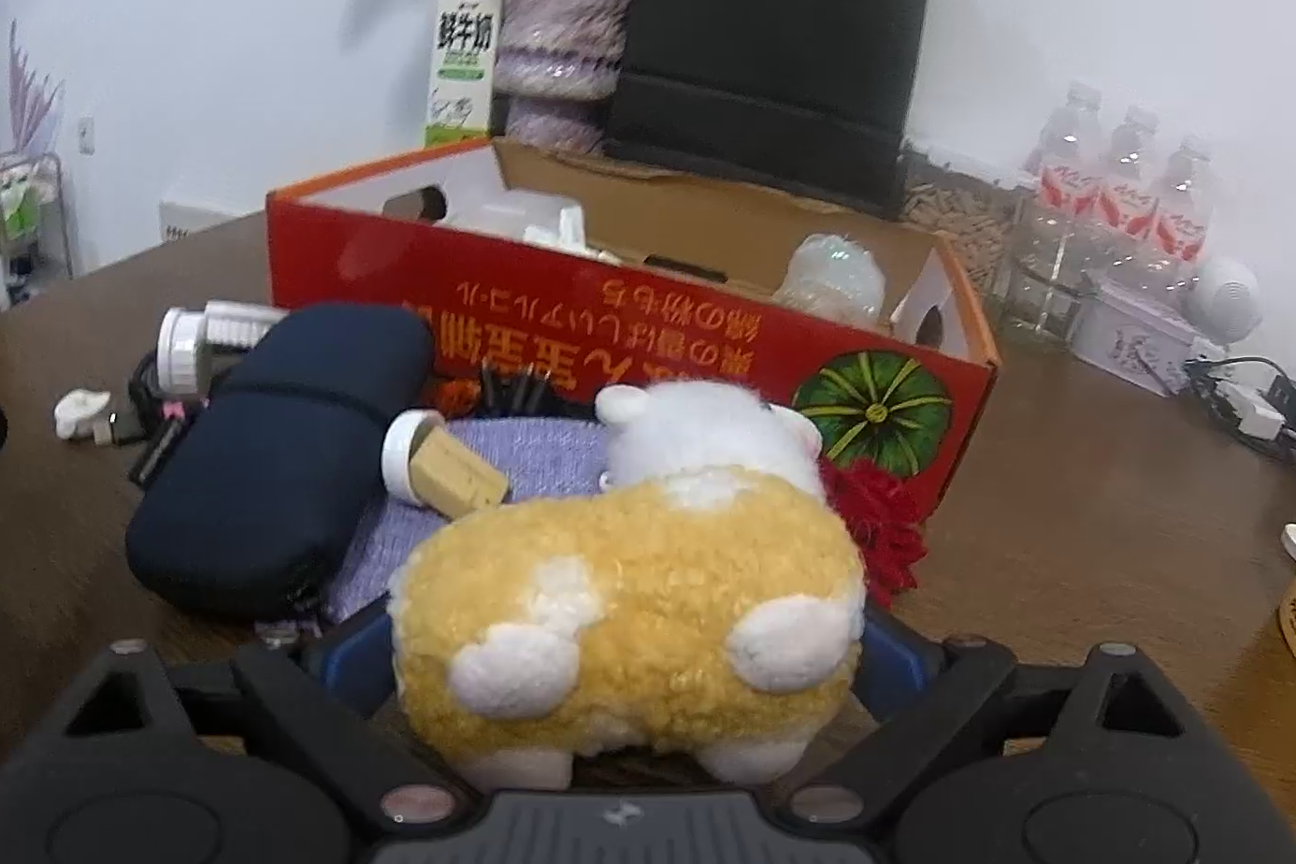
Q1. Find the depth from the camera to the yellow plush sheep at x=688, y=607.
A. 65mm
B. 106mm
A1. B

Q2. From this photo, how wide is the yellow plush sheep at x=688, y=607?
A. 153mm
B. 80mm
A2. B

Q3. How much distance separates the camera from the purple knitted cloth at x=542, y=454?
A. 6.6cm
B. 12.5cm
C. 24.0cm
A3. C

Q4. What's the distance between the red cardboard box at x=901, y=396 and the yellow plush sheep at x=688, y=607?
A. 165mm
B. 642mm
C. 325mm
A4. A

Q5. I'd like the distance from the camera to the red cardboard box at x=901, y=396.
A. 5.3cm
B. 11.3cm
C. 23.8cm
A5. C

